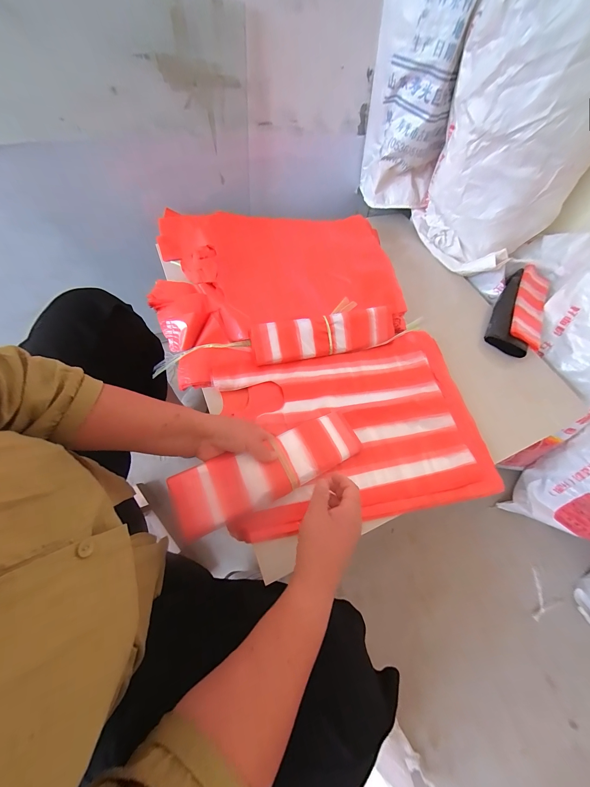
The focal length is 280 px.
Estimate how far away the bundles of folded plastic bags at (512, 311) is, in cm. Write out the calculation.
Opposite edges: (535, 268), (507, 355)
Real size ~ 24.3 cm
Size in pixels = sqrt((535 - 507)**2 + (355 - 268)**2) = 91 px
Depth = focal length * real size / size in pixels = 280 * 24.3 / 91 = 74.8 cm
